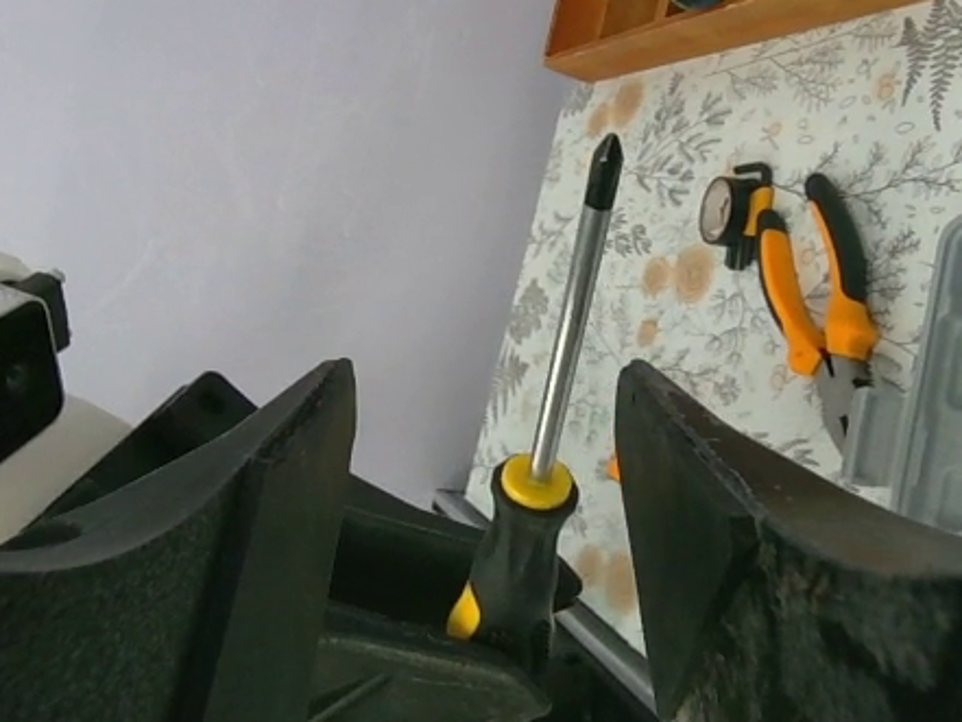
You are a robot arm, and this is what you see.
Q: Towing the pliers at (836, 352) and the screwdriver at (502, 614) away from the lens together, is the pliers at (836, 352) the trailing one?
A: no
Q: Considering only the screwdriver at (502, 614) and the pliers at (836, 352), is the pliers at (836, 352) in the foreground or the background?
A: the background
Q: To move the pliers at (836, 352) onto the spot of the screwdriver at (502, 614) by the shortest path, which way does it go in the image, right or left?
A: left
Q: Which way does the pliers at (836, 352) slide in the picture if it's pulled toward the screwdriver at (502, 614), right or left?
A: left
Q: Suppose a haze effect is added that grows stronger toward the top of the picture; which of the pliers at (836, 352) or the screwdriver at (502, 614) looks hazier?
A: the pliers
